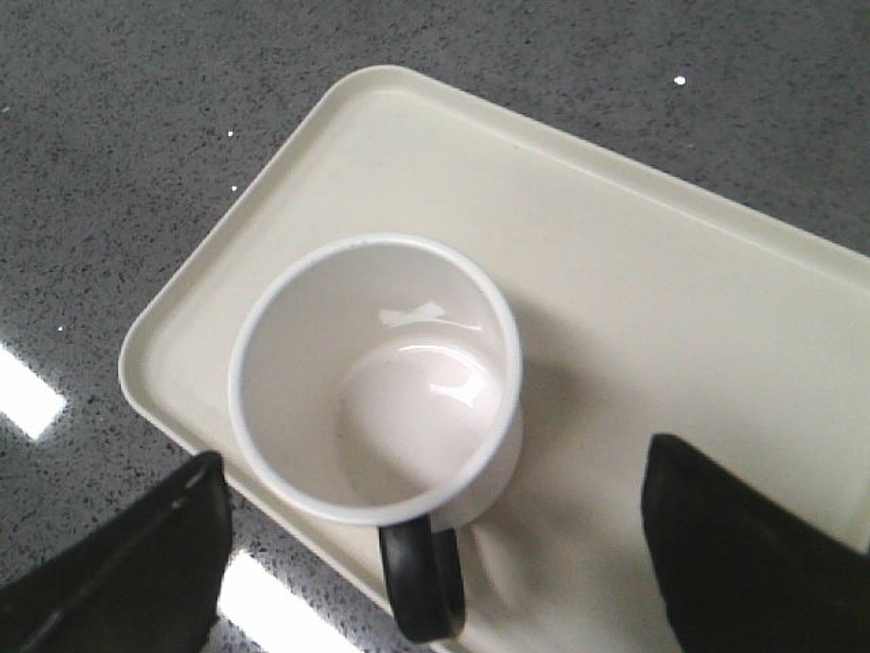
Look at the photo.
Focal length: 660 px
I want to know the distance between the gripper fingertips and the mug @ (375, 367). Approximately 17.9 centimeters
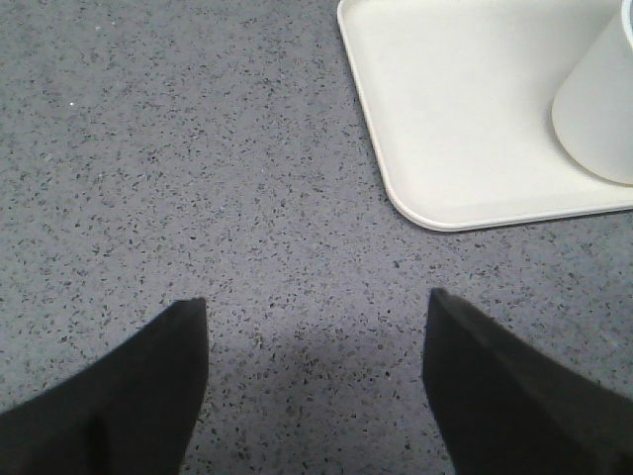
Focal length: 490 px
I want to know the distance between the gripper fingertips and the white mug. Approximately 22.8 centimeters
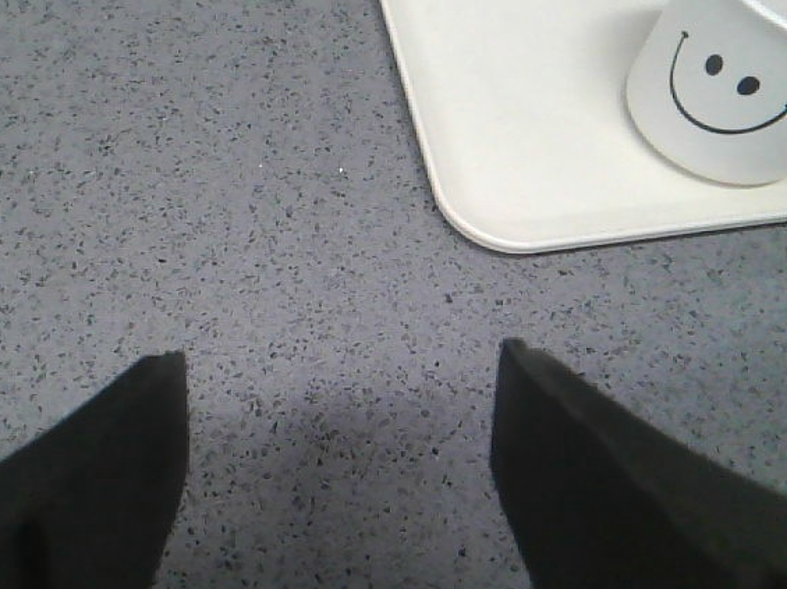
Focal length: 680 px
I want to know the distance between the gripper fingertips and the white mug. Approximately 23.2 centimeters
